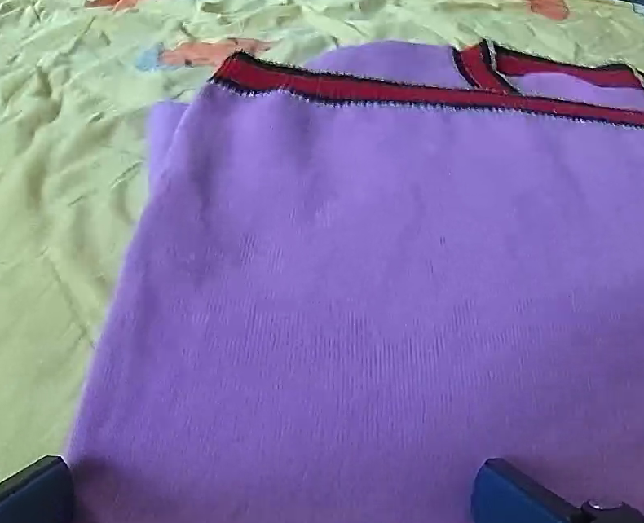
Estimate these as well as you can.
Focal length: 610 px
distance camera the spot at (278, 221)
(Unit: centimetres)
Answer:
About 22.0 cm.
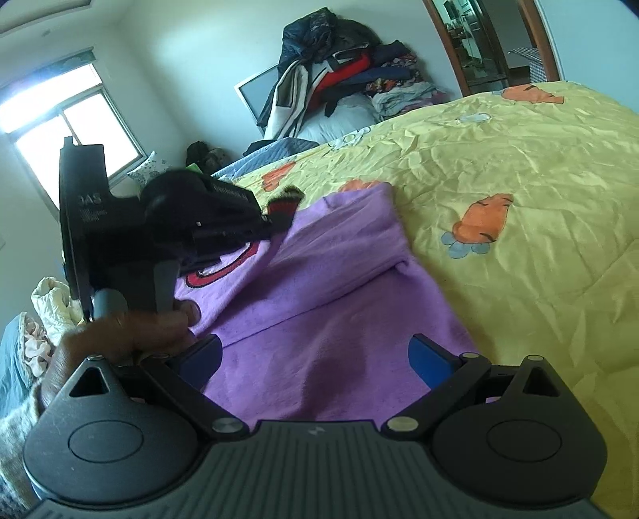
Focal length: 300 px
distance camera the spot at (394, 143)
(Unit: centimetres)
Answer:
About 48.0 cm.
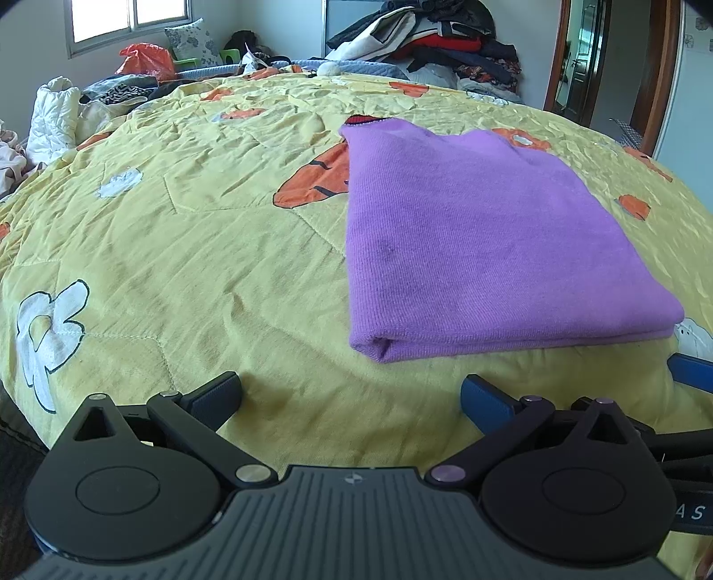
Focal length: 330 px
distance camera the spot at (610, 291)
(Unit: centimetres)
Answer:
About 16.8 cm.
